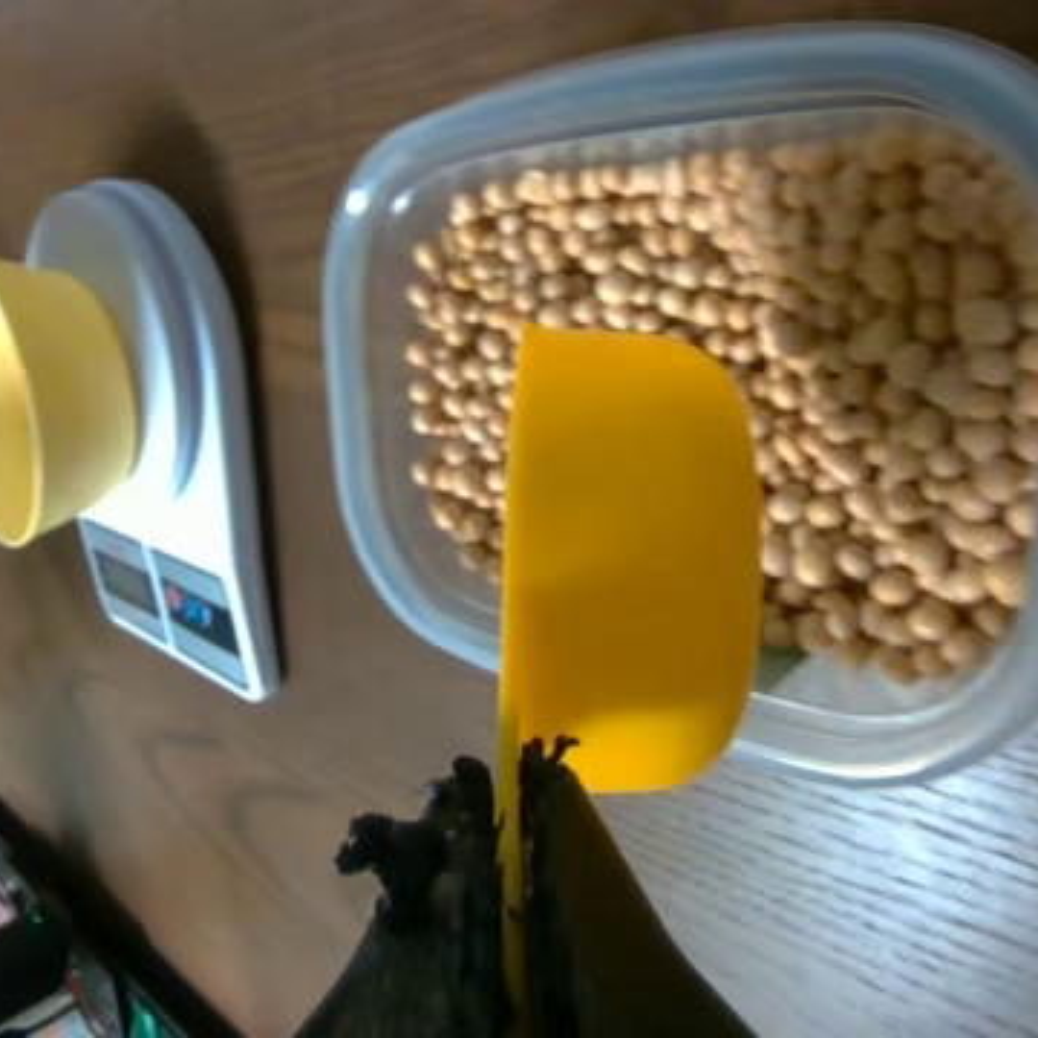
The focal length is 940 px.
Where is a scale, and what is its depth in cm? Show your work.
Location: (171, 531)
Edge pixels: (109, 179), (206, 677)
Apparent size = √((206 - 109)² + (677 - 179)²) = 507 px
Physical size ≈ 22.0 cm
Depth = focal length · physical size / apparent size = 940 · 22.0 / 507 = 40.8 cm
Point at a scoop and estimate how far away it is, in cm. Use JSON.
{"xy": [632, 595], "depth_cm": 11.2}
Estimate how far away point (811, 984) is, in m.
0.251
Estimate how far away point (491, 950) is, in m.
0.066
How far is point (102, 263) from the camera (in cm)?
36.9
